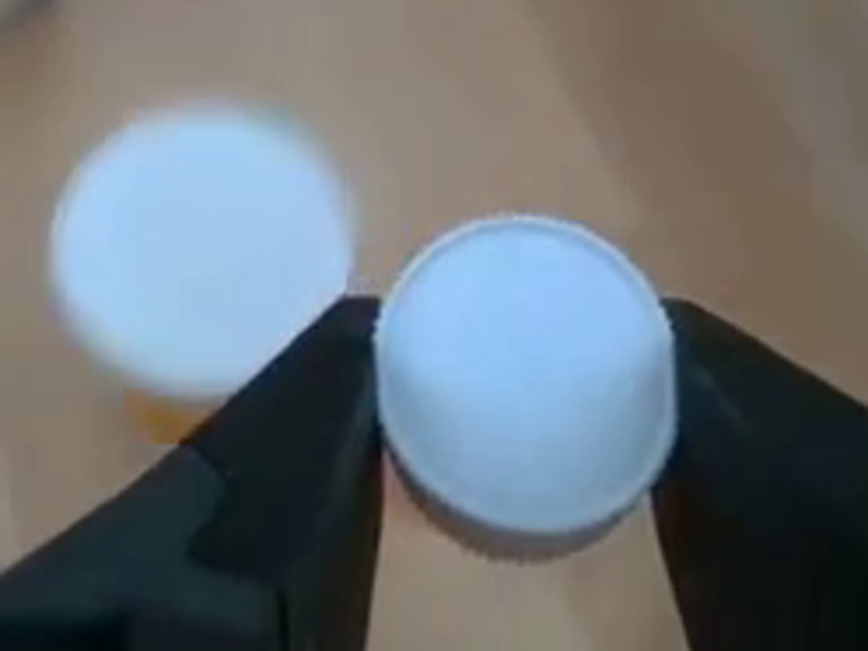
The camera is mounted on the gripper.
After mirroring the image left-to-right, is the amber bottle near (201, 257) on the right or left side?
right
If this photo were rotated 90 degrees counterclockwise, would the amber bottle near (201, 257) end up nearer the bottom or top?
bottom
